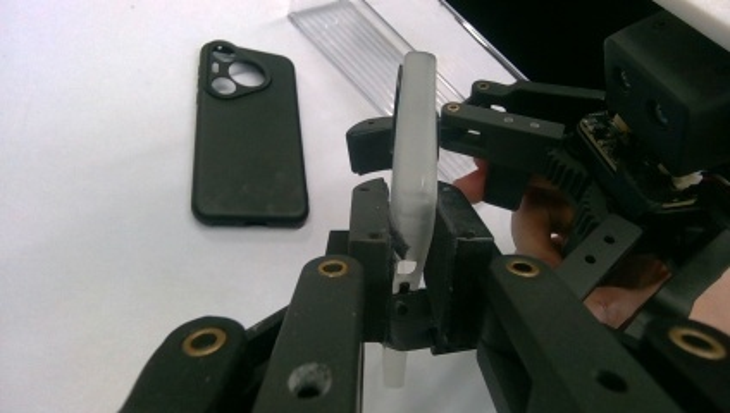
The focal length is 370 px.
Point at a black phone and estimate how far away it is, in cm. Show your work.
Location: (247, 136)
Edge pixels: (196, 131), (299, 136)
Apparent span = √((299 − 196)² + (136 − 131)²) = 103 px
True span ≈ 7.4 cm
Depth = focal length × true span ÷ apparent span = 370 × 7.4 ÷ 103 = 26.6 cm
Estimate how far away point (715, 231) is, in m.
0.11
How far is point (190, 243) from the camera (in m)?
0.23
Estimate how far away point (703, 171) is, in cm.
11.2
